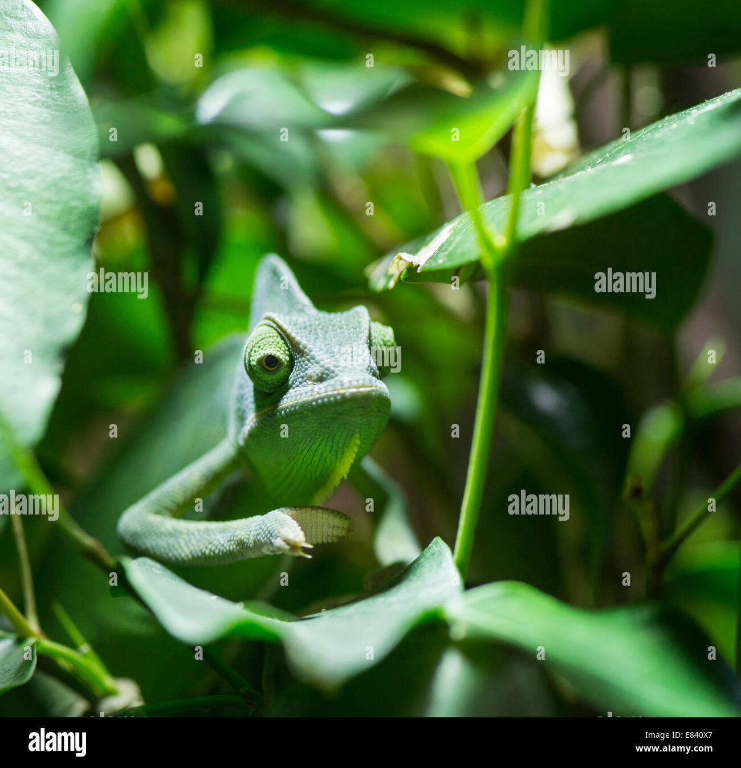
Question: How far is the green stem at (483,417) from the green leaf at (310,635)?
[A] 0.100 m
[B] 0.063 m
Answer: [B]

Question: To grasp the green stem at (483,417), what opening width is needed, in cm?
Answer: 0.3 cm

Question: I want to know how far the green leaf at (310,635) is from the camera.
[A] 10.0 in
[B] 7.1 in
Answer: [B]

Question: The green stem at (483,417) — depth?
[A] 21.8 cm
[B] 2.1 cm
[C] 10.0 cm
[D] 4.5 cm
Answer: [A]

